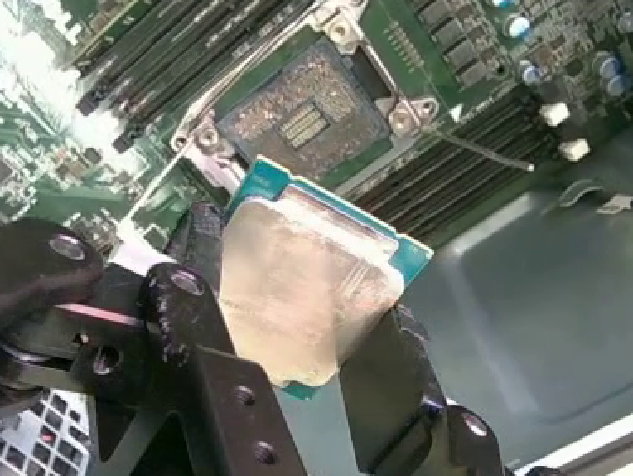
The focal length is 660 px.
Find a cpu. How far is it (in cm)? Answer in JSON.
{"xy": [304, 277], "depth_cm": 14.3}
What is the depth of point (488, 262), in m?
0.300
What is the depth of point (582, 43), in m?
0.269
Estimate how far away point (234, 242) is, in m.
0.139
